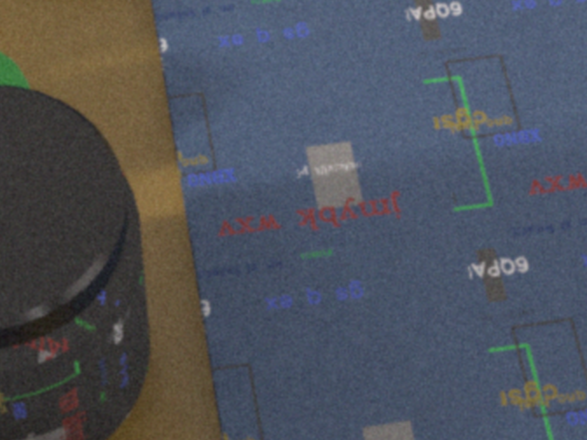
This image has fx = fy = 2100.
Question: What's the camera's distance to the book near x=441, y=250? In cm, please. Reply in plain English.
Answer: The camera is separated from the book near x=441, y=250 by 66.3 cm.

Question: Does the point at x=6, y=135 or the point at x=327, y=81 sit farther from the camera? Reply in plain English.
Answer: Of the point at x=6, y=135 and the point at x=327, y=81, the camera is farther from the point at x=327, y=81.

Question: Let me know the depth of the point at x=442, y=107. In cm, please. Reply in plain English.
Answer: From where the picture was taken, the point at x=442, y=107 is about 69.1 cm away.

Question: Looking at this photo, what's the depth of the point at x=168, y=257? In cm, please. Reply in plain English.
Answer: From the look of it, the point at x=168, y=257 is 67.4 cm from the camera.

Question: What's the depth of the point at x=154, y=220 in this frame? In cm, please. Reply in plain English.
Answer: In this image, the depth of the point at x=154, y=220 is roughly 68.1 cm.

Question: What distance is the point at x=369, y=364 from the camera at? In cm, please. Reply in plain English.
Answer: The range from the camera to the point at x=369, y=364 is 64.2 cm.

